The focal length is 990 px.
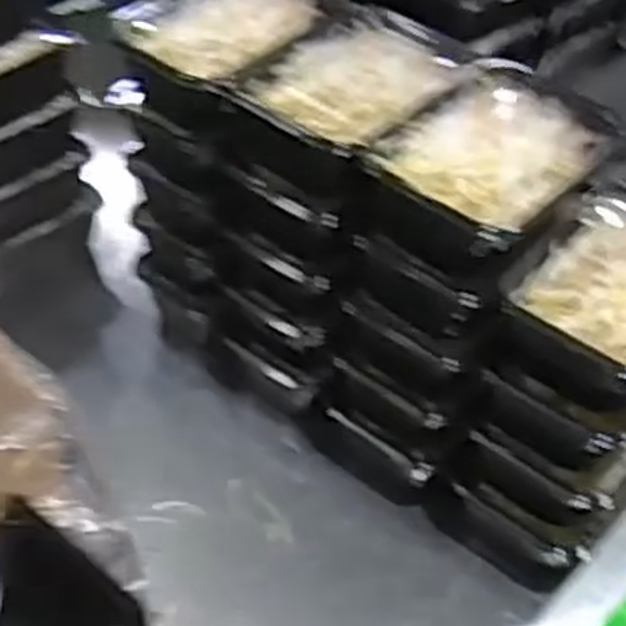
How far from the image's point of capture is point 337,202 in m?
0.736

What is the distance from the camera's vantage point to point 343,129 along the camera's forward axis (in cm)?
70.8

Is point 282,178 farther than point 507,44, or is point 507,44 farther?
point 507,44

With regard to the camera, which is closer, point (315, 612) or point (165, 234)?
point (315, 612)

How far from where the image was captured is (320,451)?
88.6 centimetres

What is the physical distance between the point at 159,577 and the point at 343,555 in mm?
149

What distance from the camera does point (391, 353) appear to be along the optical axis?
0.772 meters

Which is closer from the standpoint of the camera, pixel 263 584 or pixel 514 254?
pixel 514 254

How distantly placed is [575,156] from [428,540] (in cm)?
32.6

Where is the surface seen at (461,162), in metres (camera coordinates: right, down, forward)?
(0.098, -0.099, 0.677)

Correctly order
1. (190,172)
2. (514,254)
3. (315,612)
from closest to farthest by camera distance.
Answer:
(514,254) < (315,612) < (190,172)

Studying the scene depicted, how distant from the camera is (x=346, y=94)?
0.738m

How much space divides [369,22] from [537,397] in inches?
12.92

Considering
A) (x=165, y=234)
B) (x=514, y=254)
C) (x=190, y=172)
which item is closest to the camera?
(x=514, y=254)

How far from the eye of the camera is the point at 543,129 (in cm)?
72.0

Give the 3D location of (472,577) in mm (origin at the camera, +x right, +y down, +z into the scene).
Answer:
(126, 211, 790)

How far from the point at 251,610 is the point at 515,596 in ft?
0.685

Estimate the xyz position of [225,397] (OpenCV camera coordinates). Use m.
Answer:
(-0.083, 0.080, 0.927)

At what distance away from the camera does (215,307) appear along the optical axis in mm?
904

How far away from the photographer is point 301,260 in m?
0.781

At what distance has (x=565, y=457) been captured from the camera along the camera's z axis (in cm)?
72.3

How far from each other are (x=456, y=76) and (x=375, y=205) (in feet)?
0.367

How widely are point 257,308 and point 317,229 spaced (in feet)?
0.371
